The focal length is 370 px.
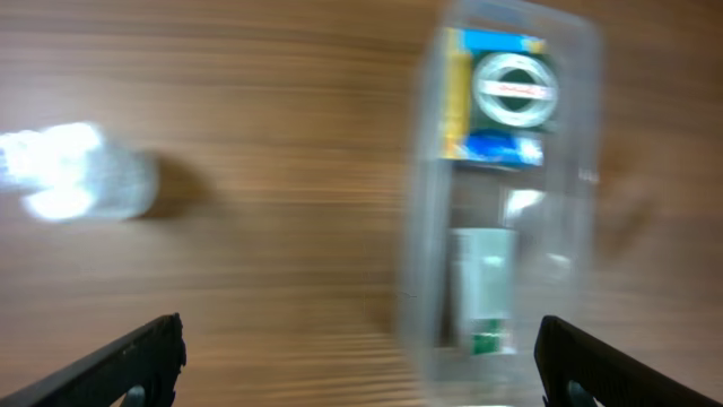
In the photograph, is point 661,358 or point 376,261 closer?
point 376,261

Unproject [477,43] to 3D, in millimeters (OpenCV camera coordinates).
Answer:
(90, -126, 286)

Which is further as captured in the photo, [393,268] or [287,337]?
[393,268]

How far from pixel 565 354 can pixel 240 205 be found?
0.976 ft

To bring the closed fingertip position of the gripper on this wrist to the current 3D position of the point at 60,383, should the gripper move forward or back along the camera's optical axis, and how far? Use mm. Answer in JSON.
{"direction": "back", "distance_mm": 35}

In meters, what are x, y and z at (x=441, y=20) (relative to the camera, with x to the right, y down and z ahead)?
(0.082, -0.192, 0.382)

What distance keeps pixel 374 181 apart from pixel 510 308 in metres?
0.194

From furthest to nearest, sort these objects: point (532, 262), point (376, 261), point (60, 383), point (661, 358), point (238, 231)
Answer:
point (661, 358)
point (532, 262)
point (376, 261)
point (238, 231)
point (60, 383)

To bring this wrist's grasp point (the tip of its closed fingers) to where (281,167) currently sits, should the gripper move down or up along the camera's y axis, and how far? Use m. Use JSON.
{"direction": "up", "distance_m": 0.068}

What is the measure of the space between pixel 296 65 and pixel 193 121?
108 millimetres

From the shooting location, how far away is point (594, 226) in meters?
0.407

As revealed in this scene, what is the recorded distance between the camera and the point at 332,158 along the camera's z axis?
35.2 centimetres

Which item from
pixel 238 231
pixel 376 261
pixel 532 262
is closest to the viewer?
pixel 238 231

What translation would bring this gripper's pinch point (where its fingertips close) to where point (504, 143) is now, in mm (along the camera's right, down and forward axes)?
(118, -85, 208)

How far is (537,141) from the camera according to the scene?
1.311 ft

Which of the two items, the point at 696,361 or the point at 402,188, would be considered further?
the point at 696,361

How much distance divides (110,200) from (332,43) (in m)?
0.237

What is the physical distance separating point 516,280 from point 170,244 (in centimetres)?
33.9

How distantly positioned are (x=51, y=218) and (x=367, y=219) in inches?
10.58

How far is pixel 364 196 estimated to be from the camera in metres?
0.356

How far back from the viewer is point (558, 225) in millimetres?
398

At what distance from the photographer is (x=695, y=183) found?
44.0 centimetres

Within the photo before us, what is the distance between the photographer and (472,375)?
1.214ft

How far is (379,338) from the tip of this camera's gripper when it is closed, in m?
0.275

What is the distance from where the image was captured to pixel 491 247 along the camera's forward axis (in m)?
0.349

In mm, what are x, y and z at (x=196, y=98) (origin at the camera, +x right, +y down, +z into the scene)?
(-151, -95, 329)

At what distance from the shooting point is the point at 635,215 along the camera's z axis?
42.0 centimetres
